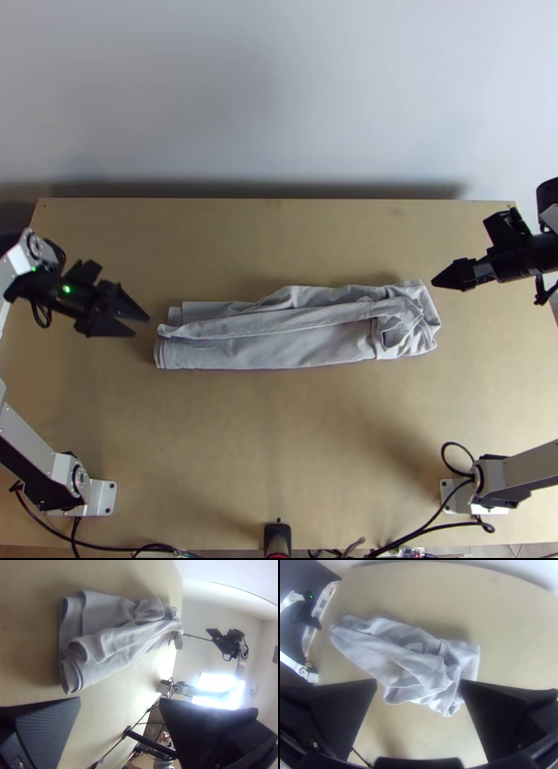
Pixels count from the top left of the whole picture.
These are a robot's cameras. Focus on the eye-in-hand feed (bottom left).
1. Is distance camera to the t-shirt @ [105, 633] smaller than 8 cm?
No
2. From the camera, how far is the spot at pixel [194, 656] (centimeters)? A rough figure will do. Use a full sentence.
From the lens, the spot at pixel [194, 656] is about 155 cm away.
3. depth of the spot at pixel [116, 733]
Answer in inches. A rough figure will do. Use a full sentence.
The depth of the spot at pixel [116, 733] is 16 in.
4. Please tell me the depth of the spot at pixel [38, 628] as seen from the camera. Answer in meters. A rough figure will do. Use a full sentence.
The depth of the spot at pixel [38, 628] is 0.12 m.
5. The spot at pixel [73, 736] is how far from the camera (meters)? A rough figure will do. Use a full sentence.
The camera is separated from the spot at pixel [73, 736] by 0.22 m.
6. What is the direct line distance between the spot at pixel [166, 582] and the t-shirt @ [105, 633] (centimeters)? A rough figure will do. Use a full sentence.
A string stretched from the spot at pixel [166, 582] to the t-shirt @ [105, 633] would measure 44 cm.
